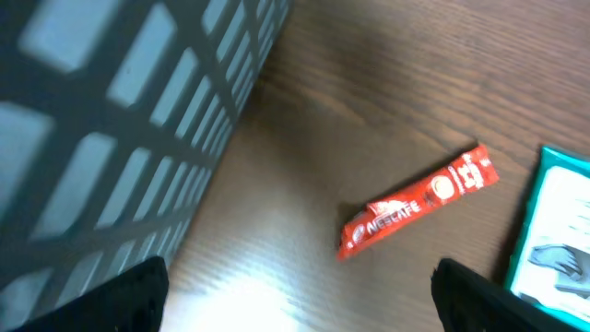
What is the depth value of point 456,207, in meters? roughly 0.262 meters
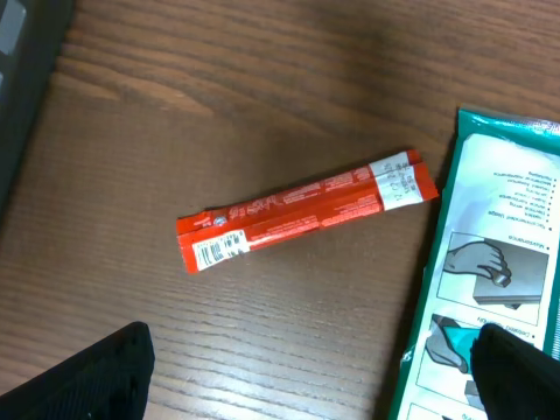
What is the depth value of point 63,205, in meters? roughly 0.245 meters
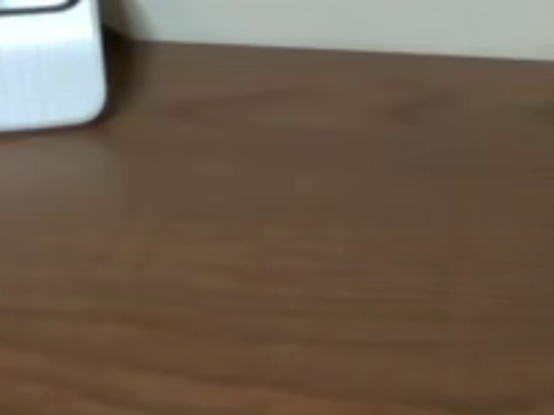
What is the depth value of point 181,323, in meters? roughly 0.368 meters
